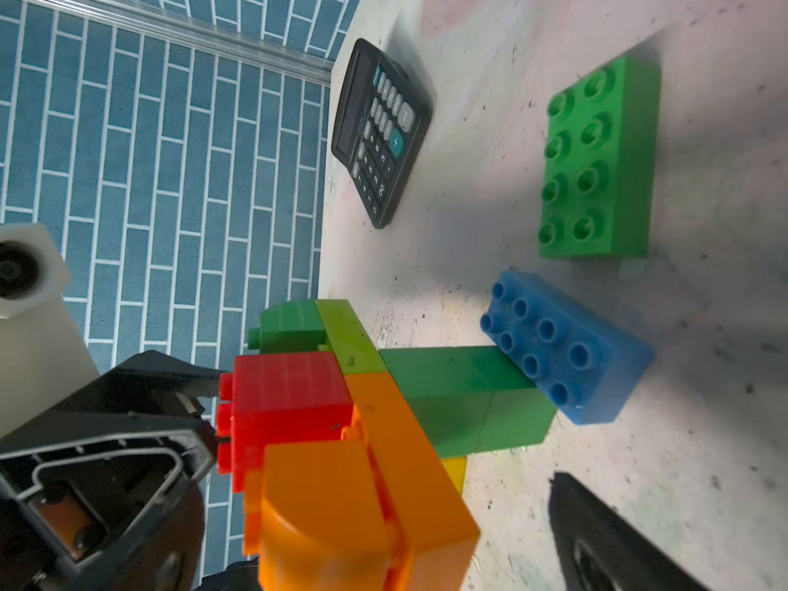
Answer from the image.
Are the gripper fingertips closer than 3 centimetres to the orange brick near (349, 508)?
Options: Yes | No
Yes
